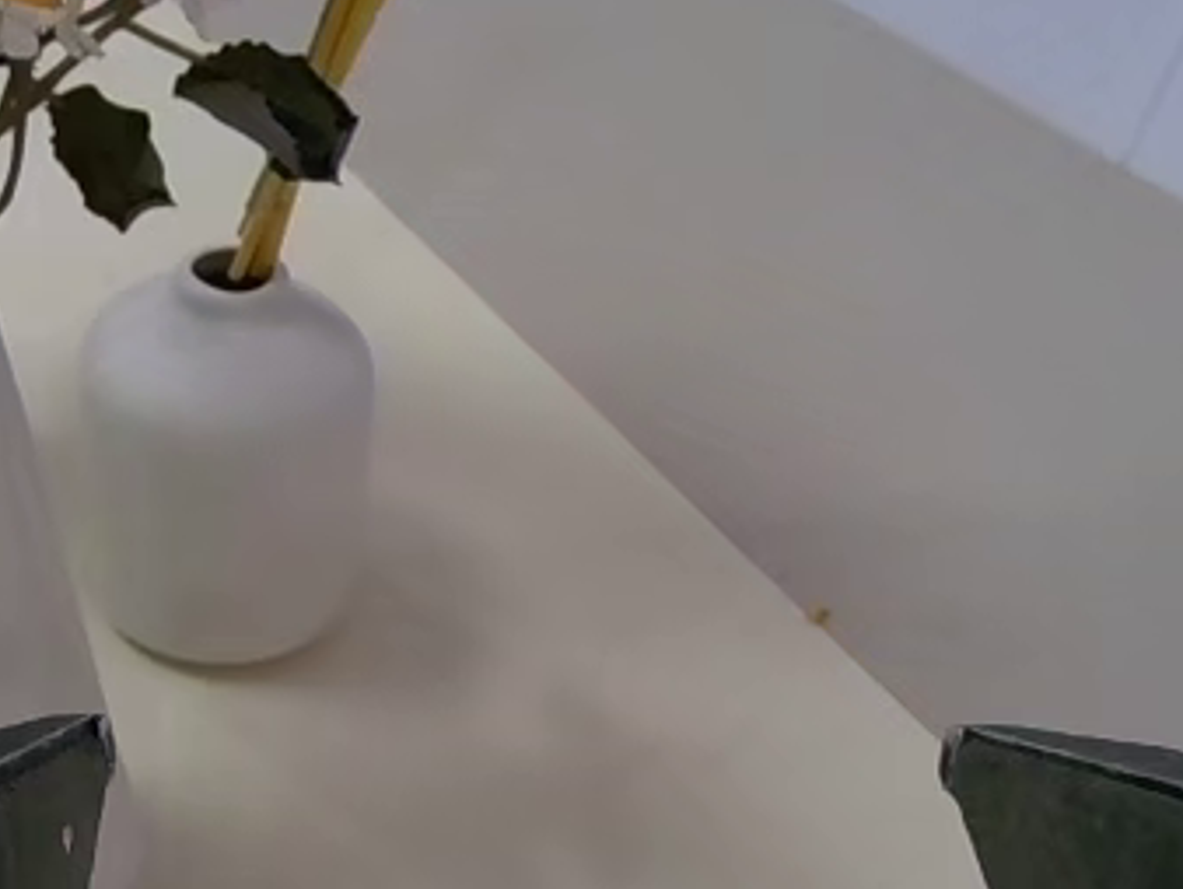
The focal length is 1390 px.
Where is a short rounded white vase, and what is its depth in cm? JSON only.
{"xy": [225, 397], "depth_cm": 30.6}
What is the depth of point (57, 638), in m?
0.237
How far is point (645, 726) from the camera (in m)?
0.367
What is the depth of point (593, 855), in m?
0.332
